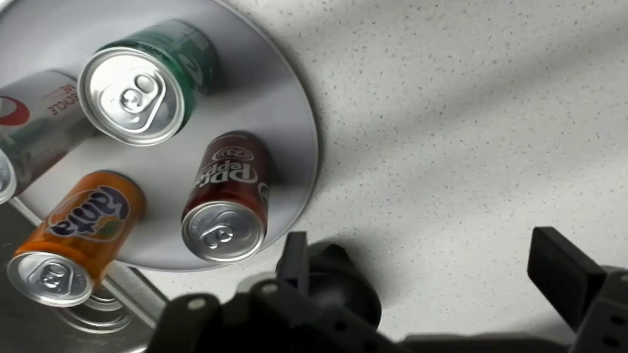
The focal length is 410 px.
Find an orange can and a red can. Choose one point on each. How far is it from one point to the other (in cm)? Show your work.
Orange can: at (62, 259), depth: about 27.8 cm
Red can: at (226, 208), depth: about 26.6 cm
Difference across the image: about 11.9 cm
Depth difference = 27.8 - 26.6 = 1.2 cm
Total distance = sqrt(difference across the image^2 + depth difference^2) = sqrt(11.9^2 + 1.2^2) = 12.0 cm
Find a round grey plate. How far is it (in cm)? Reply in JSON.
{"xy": [42, 34], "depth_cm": 29.4}
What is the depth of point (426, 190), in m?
0.40
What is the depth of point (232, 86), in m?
0.33
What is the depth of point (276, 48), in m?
0.30
